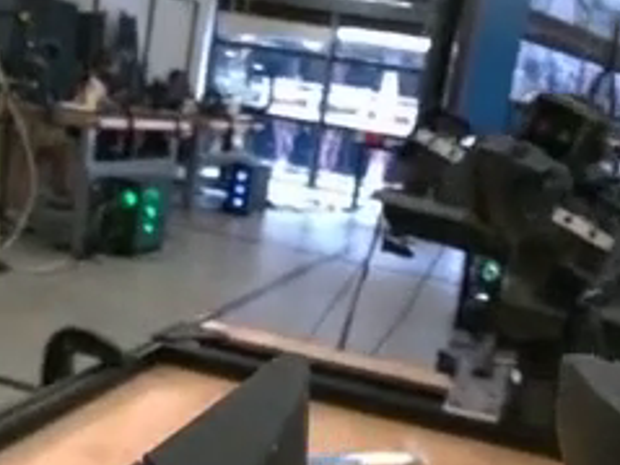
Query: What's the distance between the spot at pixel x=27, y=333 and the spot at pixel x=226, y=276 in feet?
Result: 5.3 feet.
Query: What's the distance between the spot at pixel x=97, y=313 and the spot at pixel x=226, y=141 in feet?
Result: 7.7 feet.
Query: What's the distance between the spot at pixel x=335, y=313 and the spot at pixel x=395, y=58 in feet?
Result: 7.0 feet.
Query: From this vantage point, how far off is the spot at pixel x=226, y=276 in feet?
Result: 16.3 feet.
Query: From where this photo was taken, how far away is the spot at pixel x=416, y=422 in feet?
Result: 2.5 feet.
